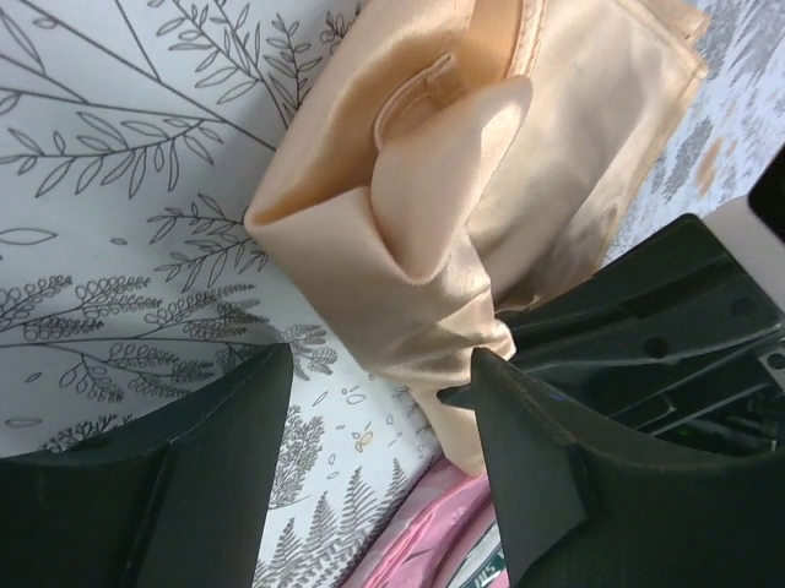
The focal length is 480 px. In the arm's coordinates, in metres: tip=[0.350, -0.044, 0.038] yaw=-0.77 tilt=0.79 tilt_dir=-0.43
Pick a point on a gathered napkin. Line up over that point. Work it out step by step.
Gathered napkin: pixel (461, 162)
Spot straight below the gripper: (378, 356)
Offset right in the picture ≈ 0.008 m
Offset up in the picture ≈ 0.065 m
Picture right, in the arm's axes = (cos(yaw), sin(yaw)) = (cos(-0.77), sin(-0.77)) = (0.718, -0.696)
Picture up, in the arm's axes = (-sin(yaw), cos(yaw)) = (0.696, 0.718)
Move = offset right × picture right + offset up × picture up = 0.008 × (0.718, -0.696) + 0.065 × (0.696, 0.718) = (0.051, 0.041) m
Target = tip + move = (0.350, -0.044) + (0.051, 0.041) = (0.401, -0.003) m
Length of the move = √(0.051² + 0.041²) = 0.065 m
Lined up before moving (within 0.02 m)? 0.065 ≥ 0.02, so no
